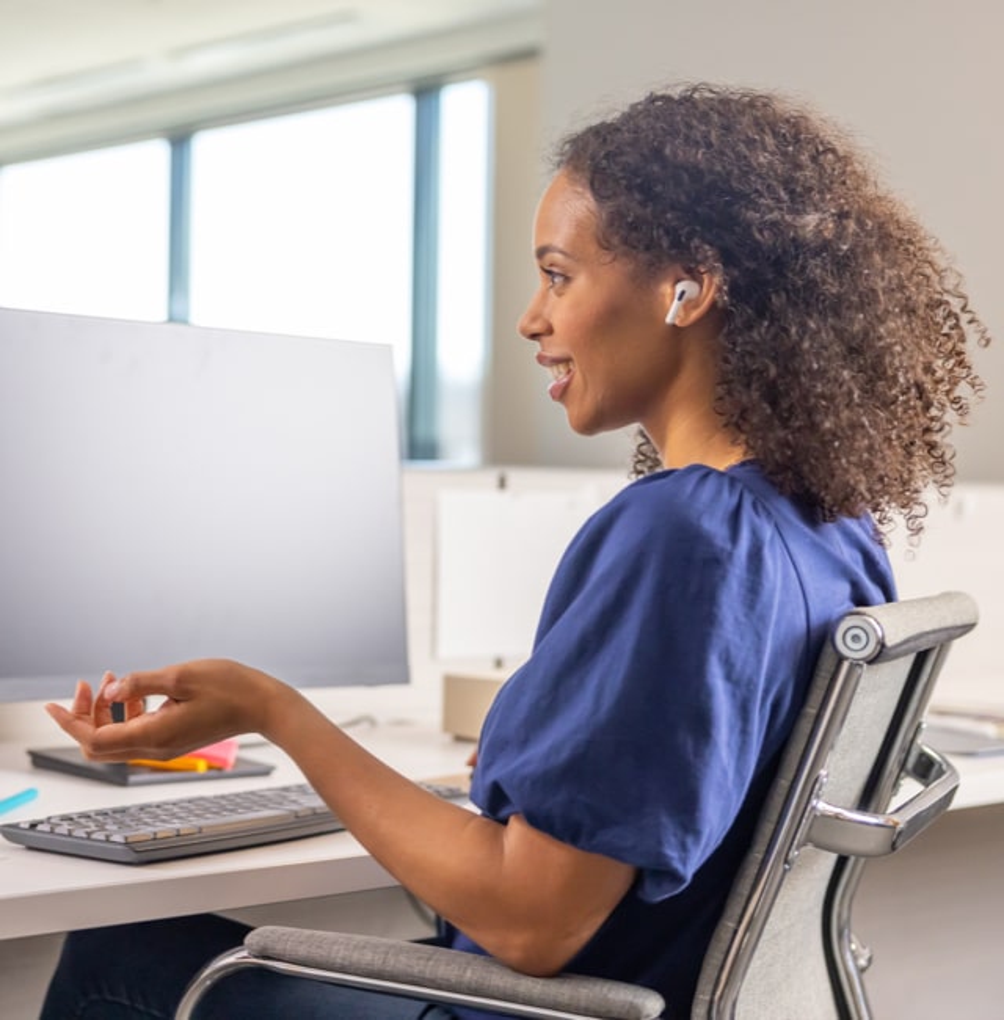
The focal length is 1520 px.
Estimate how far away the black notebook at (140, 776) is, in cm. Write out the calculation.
Endpoints: (30, 761), (270, 775)
True span ≈ 23.1 cm
Apparent span = sqrt((270 - 30)^2 + (775 - 761)^2) = 240 px
Depth = focal length * true span / apparent span = 1520 * 23.1 / 240 = 146.3 cm
